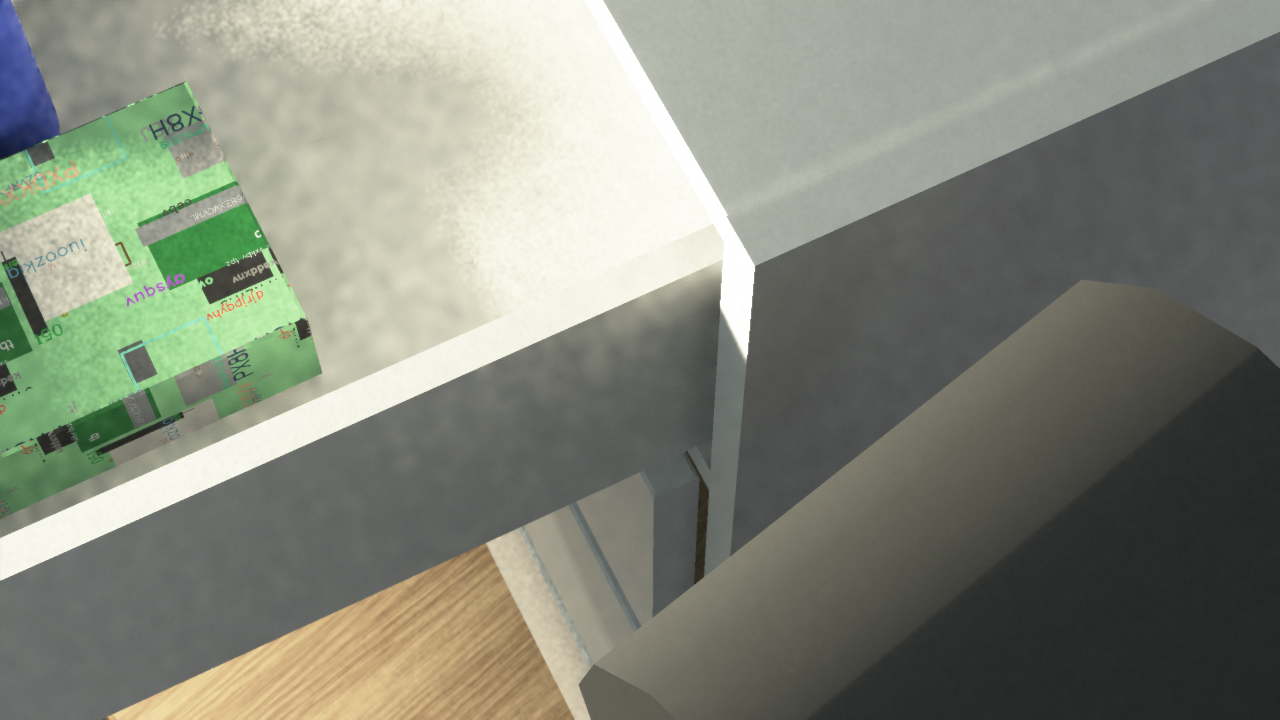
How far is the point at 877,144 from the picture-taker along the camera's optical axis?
47.7cm

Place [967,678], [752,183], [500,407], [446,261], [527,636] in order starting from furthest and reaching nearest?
[527,636]
[446,261]
[500,407]
[752,183]
[967,678]

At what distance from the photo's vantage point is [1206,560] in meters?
0.389

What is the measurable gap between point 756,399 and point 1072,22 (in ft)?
0.327

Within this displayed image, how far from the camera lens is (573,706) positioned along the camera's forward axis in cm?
92.6

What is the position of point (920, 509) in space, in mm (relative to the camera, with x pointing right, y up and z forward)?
(44, -23, 401)

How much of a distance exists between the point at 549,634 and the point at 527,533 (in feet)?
0.199

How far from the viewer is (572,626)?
0.842m

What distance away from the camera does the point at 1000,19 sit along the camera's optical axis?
1.604ft

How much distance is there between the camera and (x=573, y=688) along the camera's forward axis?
2.962 feet

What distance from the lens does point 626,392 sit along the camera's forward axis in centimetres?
54.0

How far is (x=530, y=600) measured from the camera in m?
0.913

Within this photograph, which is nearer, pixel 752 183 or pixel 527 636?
pixel 752 183

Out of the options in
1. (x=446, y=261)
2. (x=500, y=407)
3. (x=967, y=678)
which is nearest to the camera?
(x=967, y=678)

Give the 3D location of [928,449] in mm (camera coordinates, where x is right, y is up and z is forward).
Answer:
(47, -15, 413)

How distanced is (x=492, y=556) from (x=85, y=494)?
0.414 meters

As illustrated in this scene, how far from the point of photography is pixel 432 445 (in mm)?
516

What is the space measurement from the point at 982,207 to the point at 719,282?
0.056m

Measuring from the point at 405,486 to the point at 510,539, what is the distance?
366 mm

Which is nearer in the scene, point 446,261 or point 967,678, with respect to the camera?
point 967,678

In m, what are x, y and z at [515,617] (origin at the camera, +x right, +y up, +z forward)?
(-0.047, -0.098, 0.973)

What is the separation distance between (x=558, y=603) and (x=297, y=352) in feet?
0.944

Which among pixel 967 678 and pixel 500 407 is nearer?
pixel 967 678
